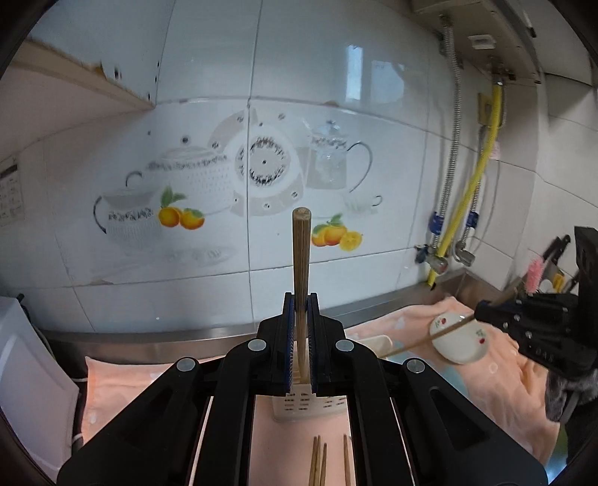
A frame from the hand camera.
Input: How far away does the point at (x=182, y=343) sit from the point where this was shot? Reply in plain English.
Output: Looks like 0.331 m.
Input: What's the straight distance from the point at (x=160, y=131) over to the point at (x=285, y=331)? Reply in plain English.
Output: Around 0.279 m, point to point.
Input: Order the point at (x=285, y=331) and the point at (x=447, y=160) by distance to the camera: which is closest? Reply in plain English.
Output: Going with the point at (x=285, y=331).
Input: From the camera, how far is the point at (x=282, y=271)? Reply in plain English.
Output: Close to 0.374 m.
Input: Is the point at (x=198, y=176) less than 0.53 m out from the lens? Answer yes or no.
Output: Yes
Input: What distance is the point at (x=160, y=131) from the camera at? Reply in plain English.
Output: It's roughly 0.224 m from the lens.
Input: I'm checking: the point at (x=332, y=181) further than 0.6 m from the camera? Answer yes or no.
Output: No
